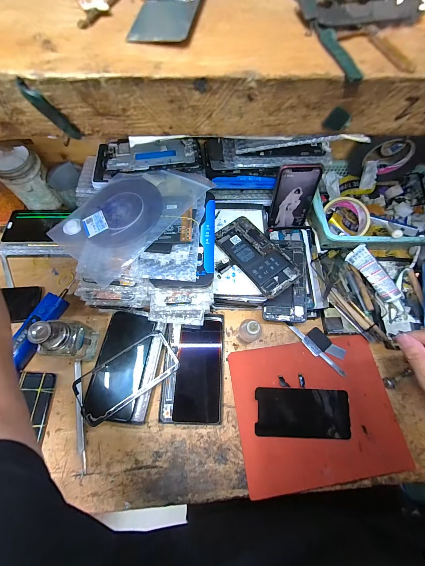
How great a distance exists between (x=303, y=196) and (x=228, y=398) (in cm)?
37.6

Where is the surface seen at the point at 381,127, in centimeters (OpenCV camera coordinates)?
(5.8, -5.4, 8.3)

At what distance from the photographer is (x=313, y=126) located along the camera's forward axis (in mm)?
82

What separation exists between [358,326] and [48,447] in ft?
1.73

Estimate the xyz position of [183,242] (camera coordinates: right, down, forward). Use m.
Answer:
(-0.039, -0.055, 0.322)

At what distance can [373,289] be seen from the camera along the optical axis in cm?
44.7

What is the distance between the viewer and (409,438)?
1.218 ft

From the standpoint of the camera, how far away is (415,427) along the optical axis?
0.38 metres

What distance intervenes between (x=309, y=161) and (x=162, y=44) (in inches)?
15.75

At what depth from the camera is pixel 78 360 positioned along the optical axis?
0.40 m

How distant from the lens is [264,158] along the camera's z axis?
396 millimetres

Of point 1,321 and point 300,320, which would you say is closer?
point 1,321

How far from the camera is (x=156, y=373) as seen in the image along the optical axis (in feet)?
1.29

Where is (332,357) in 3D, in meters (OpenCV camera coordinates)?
(0.207, 0.130, 0.415)

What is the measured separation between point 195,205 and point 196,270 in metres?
0.10

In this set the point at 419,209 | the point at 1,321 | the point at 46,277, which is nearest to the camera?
the point at 1,321

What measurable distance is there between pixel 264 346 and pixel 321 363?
0.10 meters

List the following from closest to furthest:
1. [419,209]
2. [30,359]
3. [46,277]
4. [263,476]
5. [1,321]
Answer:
[1,321] → [263,476] → [30,359] → [46,277] → [419,209]

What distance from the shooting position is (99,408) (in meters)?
0.36

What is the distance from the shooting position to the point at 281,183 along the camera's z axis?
1.370ft

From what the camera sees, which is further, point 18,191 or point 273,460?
point 18,191

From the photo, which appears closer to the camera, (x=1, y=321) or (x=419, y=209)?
(x=1, y=321)

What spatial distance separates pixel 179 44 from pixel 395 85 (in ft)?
0.21
